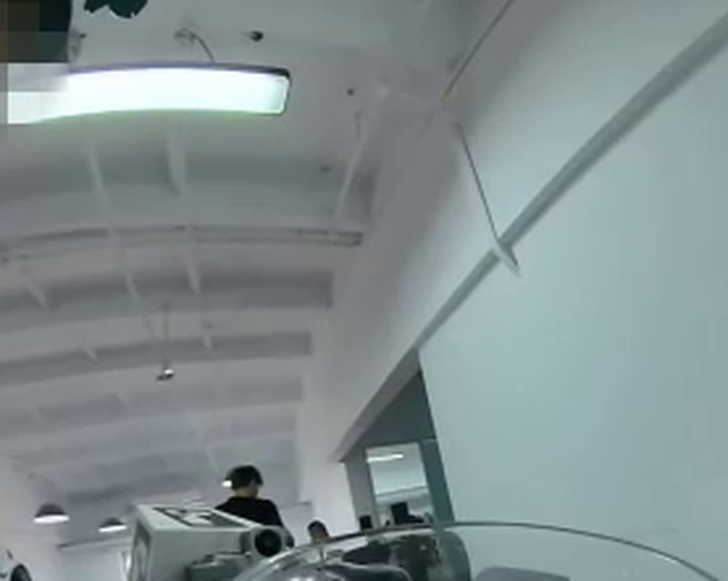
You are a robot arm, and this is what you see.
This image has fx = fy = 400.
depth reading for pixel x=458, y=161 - 7 feet.
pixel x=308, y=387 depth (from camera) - 19 feet.
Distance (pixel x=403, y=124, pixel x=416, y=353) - 5 feet.
